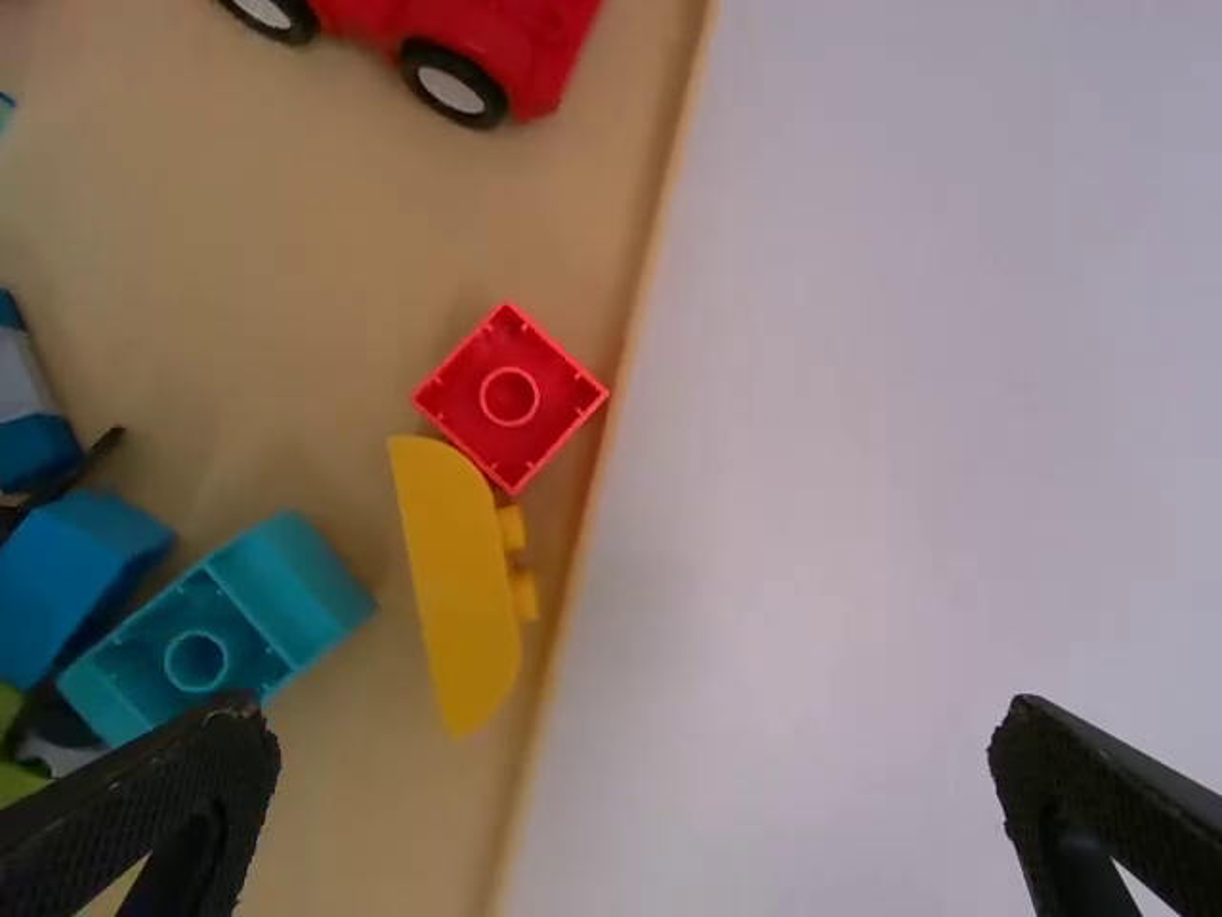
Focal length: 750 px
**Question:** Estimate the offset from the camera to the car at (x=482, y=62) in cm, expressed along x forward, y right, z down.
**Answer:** 16.6, -3.3, -9.1

